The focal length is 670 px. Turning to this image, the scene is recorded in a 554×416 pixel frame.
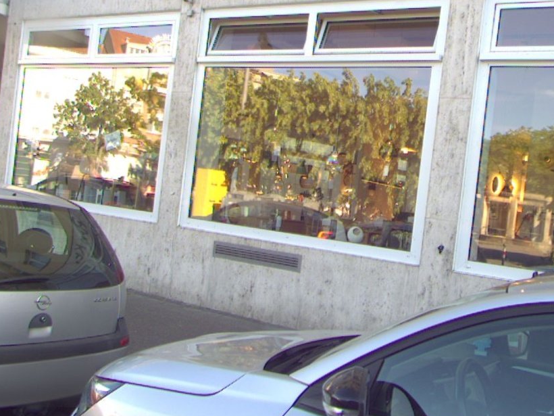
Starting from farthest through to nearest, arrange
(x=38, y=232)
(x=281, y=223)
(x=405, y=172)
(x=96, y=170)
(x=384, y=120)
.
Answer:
(x=405, y=172) → (x=384, y=120) → (x=96, y=170) → (x=281, y=223) → (x=38, y=232)

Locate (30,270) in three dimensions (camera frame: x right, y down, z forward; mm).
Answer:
(-1324, 324, 3742)

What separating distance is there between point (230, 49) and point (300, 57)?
5.25 ft

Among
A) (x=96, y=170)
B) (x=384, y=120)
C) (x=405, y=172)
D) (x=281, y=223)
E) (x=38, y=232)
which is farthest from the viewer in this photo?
(x=405, y=172)

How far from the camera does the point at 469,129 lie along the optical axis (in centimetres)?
625

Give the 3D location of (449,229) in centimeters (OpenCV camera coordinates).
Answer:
(168, 20, 635)

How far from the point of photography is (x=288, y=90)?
16.2 meters

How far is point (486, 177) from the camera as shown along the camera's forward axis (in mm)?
6408

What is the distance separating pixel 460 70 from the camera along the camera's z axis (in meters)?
6.35

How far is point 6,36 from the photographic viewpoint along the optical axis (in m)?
12.1

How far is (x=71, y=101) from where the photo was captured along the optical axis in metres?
11.3

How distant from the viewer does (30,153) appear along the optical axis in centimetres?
1073

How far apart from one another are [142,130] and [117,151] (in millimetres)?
6332

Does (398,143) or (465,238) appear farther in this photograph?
(398,143)

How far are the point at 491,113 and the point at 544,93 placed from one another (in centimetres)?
522

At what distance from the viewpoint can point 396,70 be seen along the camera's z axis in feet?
23.2

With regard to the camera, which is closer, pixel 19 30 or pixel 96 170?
pixel 96 170

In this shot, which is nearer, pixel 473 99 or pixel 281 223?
pixel 473 99

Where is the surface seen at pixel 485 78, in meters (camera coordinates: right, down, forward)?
(1.99, -1.19, 6.22)

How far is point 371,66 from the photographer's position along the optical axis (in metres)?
6.95

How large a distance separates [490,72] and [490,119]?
0.50 metres

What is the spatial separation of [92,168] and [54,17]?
7.21ft

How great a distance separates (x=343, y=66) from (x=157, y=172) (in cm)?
316
